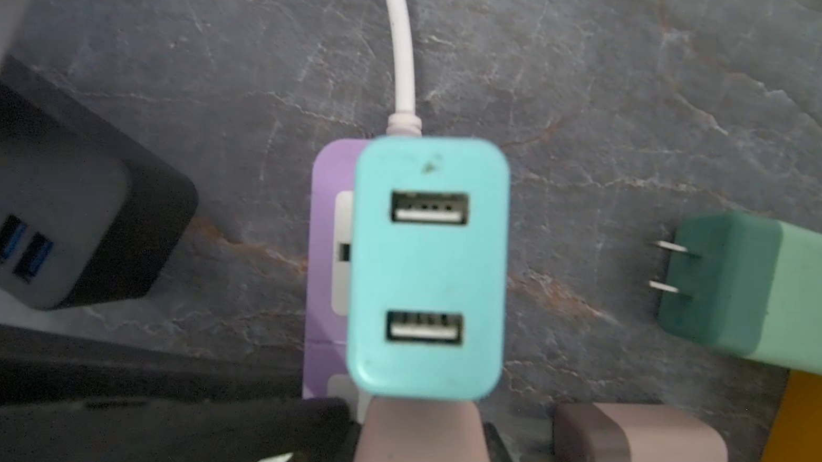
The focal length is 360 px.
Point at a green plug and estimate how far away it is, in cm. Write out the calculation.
Pixel: (765, 286)
Endpoints: (742, 356), (774, 220)
Apparent size = √((774 - 742)² + (356 - 220)²) = 140 px
Physical size ≈ 4.0 cm
Distance = focal length × physical size / apparent size = 360 × 4.0 / 140 = 10.3 cm
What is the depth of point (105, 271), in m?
0.111
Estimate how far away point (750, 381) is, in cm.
13.4
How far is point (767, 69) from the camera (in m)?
0.135
